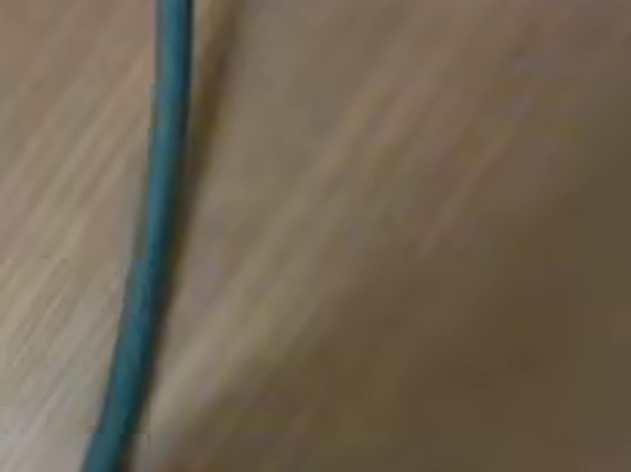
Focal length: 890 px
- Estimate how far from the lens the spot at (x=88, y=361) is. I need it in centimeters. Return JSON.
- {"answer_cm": 9.5}
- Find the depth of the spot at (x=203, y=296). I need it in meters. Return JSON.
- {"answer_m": 0.097}
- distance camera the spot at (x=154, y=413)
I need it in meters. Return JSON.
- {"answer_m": 0.095}
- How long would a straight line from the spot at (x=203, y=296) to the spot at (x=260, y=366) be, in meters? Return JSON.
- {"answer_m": 0.010}
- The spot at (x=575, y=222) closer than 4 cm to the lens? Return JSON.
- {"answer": false}
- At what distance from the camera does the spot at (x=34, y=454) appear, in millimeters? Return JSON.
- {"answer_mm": 94}
